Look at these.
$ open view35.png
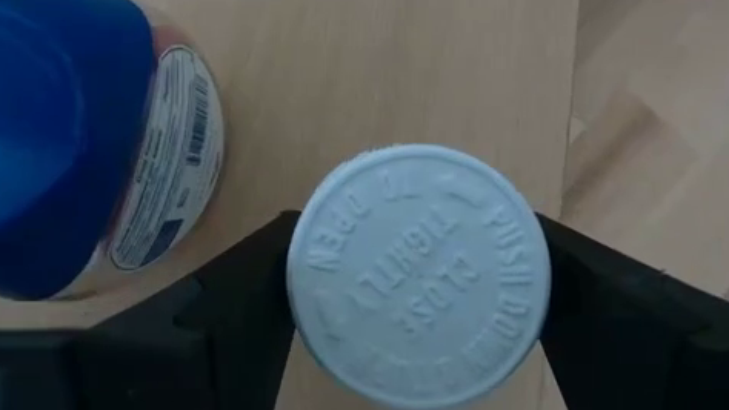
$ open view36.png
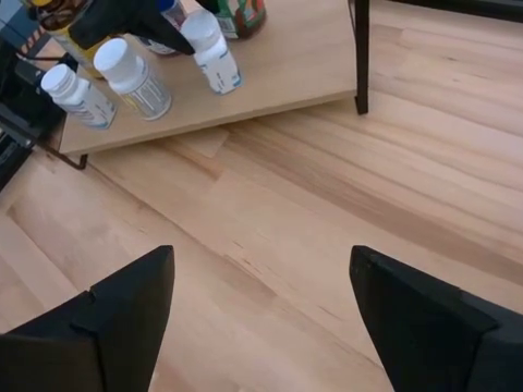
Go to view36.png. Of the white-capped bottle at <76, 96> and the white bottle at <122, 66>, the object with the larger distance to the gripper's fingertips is the white-capped bottle.
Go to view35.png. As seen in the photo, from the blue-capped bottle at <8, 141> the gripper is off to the right.
